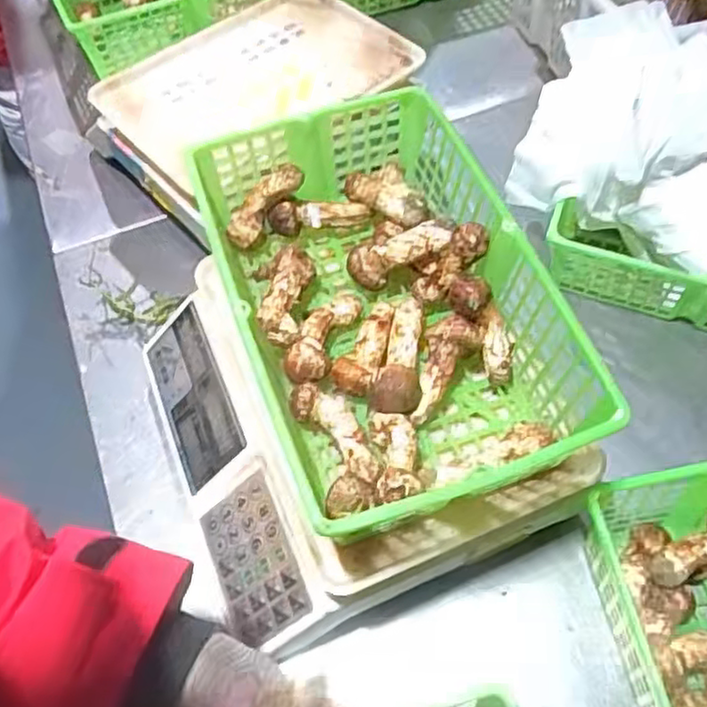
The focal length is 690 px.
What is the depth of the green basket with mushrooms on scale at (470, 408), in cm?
54.3
